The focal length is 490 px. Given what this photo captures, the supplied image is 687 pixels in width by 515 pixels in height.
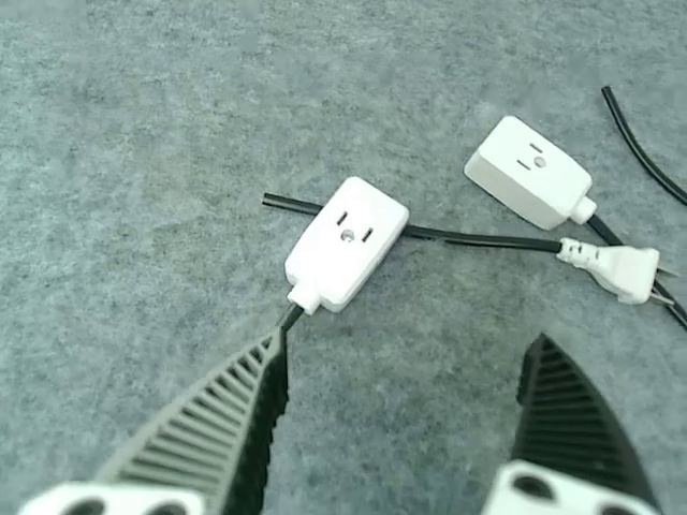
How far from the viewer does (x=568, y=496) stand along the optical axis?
74 millimetres

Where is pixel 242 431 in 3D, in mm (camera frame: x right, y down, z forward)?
(-17, 32, 89)

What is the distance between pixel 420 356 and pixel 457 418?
0.072 ft

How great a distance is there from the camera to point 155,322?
0.499 feet

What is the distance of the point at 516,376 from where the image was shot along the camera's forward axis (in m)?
0.16

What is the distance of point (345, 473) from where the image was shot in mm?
144

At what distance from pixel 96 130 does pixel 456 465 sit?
0.17 m

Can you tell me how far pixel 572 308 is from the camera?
0.17 meters

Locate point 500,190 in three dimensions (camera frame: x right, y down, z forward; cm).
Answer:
(5.9, -2.2, 17.3)

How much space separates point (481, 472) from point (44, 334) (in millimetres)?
139

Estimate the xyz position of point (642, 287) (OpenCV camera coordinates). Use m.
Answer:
(0.103, 0.011, 0.164)

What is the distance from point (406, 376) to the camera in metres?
0.15

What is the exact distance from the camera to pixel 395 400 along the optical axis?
15.2 centimetres

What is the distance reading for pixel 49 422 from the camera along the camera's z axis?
0.465 ft

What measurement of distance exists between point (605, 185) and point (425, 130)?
0.07m

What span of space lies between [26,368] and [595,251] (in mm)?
184

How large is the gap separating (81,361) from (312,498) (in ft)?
0.26

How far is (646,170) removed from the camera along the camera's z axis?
18.3 centimetres
